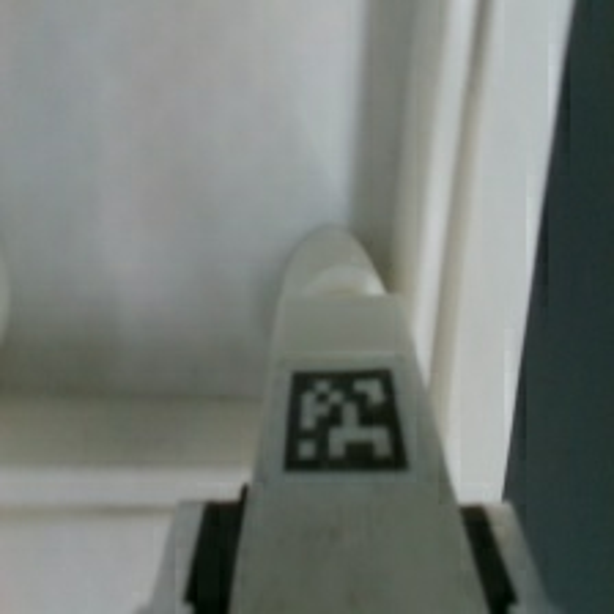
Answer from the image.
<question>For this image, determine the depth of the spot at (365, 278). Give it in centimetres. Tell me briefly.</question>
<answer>The range from the camera to the spot at (365, 278) is 11.9 cm.</answer>
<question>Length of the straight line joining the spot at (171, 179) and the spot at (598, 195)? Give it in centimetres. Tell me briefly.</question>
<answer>The spot at (598, 195) lies at a distance from the spot at (171, 179) of about 14.3 cm.</answer>
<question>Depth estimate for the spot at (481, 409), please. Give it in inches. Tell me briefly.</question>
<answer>From the viewpoint of this photo, the spot at (481, 409) is 5.0 in away.</answer>
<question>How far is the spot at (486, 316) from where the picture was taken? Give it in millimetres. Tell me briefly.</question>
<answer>The distance from the camera to the spot at (486, 316) is 122 mm.</answer>
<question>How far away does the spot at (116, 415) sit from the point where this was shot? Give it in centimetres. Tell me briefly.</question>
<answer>From the viewpoint of this photo, the spot at (116, 415) is 13.8 cm away.</answer>
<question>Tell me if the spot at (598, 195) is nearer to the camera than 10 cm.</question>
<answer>no</answer>
